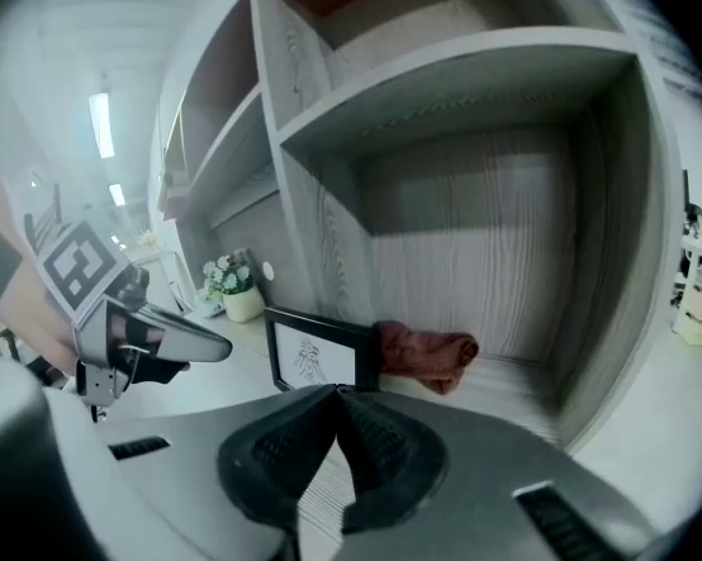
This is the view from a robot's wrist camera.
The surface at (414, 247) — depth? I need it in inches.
The depth is 9.4 in.
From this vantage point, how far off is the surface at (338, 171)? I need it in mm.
It's roughly 202 mm from the lens.
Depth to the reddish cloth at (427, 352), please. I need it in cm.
Roughly 21.8 cm from the viewpoint.
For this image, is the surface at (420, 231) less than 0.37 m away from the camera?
yes
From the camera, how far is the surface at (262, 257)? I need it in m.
0.451 m.
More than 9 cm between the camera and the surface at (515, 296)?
yes
